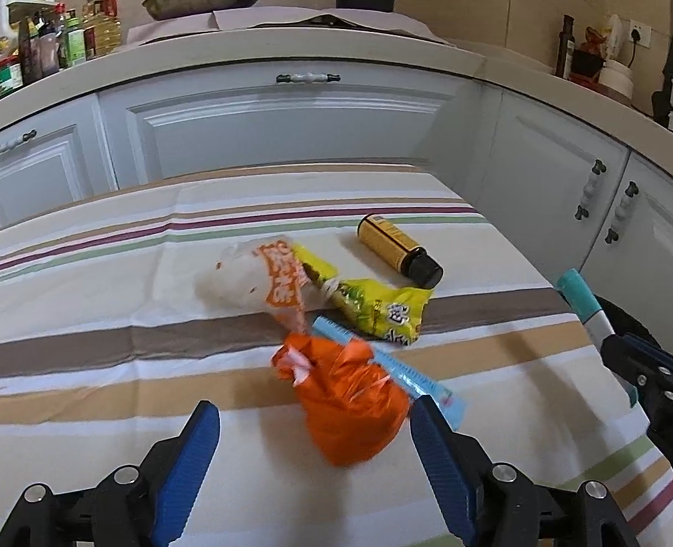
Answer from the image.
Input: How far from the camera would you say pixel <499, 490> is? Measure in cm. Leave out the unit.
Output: 6.2
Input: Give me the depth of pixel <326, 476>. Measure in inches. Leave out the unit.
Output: 4.9
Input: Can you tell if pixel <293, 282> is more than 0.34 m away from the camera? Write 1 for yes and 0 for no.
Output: 0
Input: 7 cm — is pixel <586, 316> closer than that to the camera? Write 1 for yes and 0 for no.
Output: 0
